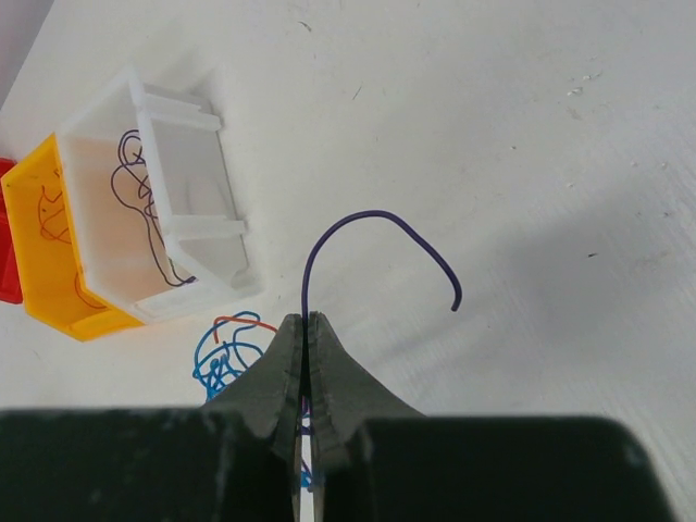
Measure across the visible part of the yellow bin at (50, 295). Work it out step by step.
Actual size ≈ 18.4 cm
Opposite edges: (14, 166), (94, 338)
Size in the image = √((94 − 14)² + (338 − 166)²) = 190 px
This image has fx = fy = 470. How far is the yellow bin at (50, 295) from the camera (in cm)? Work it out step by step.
Depth = focal length × actual size / size in the image = 470 × 18.4 / 190 = 45.5 cm
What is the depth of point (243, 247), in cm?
38.7
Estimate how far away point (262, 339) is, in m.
0.39
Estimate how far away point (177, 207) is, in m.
0.33
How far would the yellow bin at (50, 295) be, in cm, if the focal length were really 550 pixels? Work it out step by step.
Depth = focal length × actual size / size in the image = 550 × 18.4 / 190 = 53.3 cm
